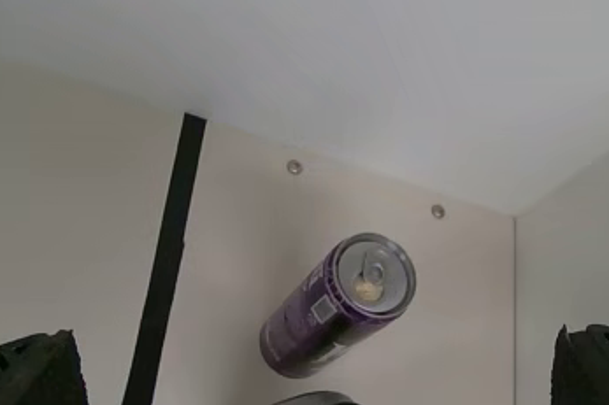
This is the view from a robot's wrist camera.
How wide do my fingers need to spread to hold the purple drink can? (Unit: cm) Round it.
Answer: roughly 5 cm
